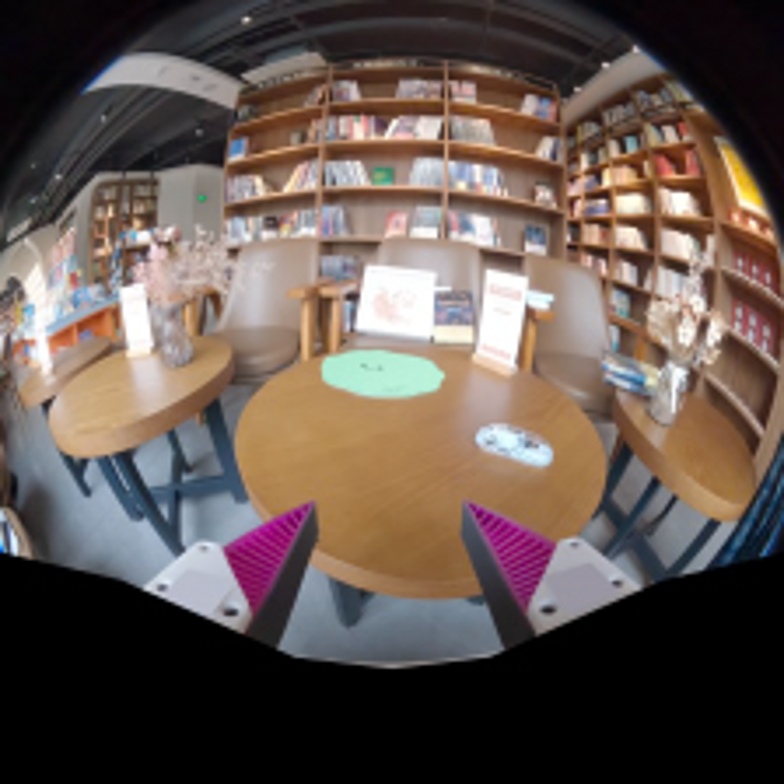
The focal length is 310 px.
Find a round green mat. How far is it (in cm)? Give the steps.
Pixel: (383, 372)
Endpoints: (323, 374), (442, 374)
Size in pixels = 442 − 323 = 119 px
Physical size ≈ 24.4 cm
Depth = focal length × physical size / size in pixels = 310 × 24.4 / 119 = 63.6 cm
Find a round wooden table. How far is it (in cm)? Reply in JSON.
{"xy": [351, 474], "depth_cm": 36.3}
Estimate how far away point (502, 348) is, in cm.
65.5
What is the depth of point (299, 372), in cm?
61.2
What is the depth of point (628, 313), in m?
2.412
